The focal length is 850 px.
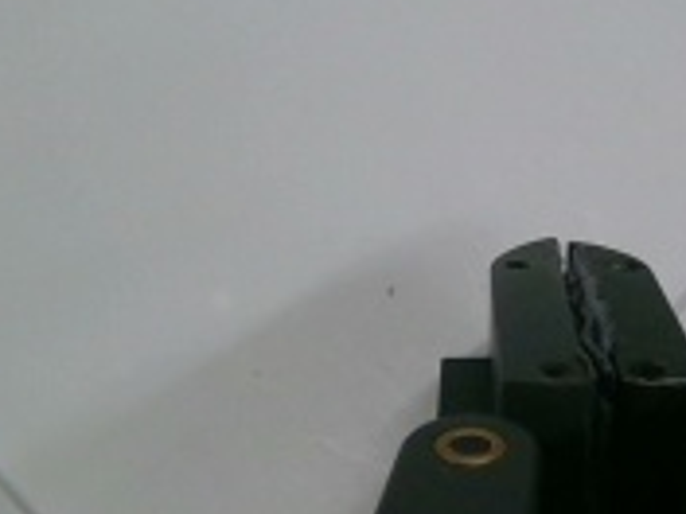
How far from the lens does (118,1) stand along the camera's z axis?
12.9 centimetres

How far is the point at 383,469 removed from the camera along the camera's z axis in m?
0.098

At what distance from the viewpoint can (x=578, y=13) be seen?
0.140 m

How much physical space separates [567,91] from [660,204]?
2.4cm

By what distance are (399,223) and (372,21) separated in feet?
0.119

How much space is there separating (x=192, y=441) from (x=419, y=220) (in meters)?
0.042

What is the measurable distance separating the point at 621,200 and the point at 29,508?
8.7cm

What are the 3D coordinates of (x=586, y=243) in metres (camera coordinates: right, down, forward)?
(0.029, -0.002, 0.100)

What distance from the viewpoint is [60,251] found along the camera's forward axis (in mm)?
109

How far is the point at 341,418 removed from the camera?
104 millimetres

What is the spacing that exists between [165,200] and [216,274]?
0.012 metres

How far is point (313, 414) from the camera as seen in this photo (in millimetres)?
104

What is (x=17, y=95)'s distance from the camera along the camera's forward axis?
12.0 centimetres

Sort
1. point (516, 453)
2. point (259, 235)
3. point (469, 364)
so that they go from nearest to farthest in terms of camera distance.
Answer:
point (516, 453)
point (469, 364)
point (259, 235)

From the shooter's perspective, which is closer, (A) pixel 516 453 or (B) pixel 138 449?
(A) pixel 516 453

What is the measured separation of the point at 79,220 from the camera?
0.112 m

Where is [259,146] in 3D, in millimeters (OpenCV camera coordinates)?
(-11, -15, 121)

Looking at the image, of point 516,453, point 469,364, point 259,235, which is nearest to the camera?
point 516,453

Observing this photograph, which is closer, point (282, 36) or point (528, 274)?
point (528, 274)

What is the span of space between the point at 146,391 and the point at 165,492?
0.040 feet

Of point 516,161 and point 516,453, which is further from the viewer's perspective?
point 516,161

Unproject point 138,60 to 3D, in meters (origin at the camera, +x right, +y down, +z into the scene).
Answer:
(-0.028, -0.027, 0.125)

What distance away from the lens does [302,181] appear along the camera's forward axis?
0.119 meters
